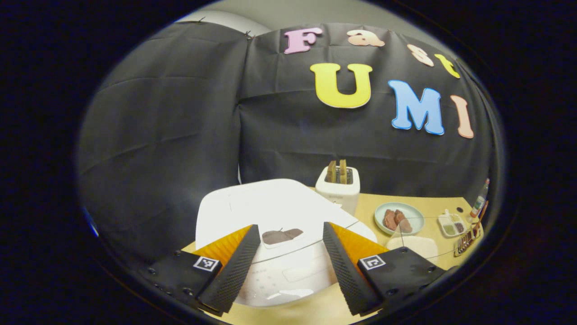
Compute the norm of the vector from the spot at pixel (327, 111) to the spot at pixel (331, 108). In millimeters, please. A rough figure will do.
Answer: 28 mm
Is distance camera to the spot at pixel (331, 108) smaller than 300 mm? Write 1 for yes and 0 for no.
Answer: 0
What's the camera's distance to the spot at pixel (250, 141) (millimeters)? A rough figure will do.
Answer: 940 mm
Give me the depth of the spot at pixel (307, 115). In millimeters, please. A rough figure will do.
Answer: 749 mm
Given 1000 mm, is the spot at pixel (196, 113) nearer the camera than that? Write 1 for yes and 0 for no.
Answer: 1
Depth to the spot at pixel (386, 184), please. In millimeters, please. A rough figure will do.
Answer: 670 mm
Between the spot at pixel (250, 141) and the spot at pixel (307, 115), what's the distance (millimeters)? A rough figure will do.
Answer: 428 mm
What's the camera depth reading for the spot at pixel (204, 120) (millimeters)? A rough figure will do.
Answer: 715 mm
